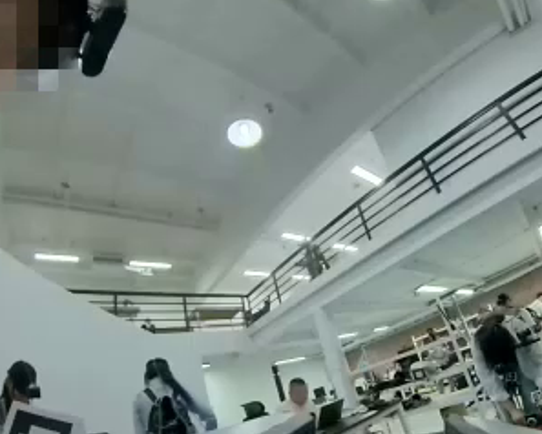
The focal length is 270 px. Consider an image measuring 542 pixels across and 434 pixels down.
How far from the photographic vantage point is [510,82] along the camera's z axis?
2.802 m

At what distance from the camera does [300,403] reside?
226.4 centimetres

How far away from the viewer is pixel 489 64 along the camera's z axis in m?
3.138

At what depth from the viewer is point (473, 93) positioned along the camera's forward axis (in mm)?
3261

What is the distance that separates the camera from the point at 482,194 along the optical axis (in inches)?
104.60

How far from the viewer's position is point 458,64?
11.856 ft

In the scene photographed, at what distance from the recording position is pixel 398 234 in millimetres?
3484

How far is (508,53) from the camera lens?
9.567 feet

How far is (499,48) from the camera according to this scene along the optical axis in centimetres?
306.4
